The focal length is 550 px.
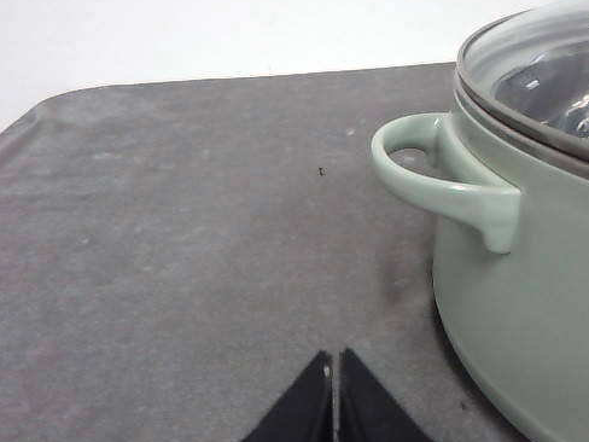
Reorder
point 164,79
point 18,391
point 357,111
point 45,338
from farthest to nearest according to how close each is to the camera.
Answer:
point 164,79 > point 357,111 > point 45,338 > point 18,391

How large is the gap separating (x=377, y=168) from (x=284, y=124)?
0.398 meters

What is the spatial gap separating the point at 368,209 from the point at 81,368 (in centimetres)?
22.2

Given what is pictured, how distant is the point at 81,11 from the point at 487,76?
0.598 meters

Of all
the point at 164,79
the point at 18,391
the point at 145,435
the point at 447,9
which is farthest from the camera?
the point at 164,79

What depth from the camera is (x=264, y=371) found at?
0.946 feet

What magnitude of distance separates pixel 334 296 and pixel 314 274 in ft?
0.089

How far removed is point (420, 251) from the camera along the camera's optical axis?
36.3cm

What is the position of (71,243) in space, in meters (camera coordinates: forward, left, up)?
(0.420, 0.162, -0.017)

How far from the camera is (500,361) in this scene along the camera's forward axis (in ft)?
0.713

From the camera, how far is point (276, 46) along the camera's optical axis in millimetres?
709

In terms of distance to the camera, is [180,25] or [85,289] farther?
[180,25]

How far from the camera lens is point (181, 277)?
0.368 meters

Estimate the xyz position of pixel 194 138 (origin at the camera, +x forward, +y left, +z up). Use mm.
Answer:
(576, 101, 85)

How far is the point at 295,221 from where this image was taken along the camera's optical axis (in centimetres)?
41.4

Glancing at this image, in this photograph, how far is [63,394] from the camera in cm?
29.2

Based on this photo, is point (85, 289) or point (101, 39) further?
point (101, 39)

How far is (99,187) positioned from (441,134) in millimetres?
355

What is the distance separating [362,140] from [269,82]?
0.235 metres

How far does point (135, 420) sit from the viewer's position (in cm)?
27.1

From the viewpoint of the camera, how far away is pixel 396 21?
687 millimetres

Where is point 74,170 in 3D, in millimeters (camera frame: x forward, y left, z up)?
(531, 202, 46)

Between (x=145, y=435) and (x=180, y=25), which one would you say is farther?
(x=180, y=25)
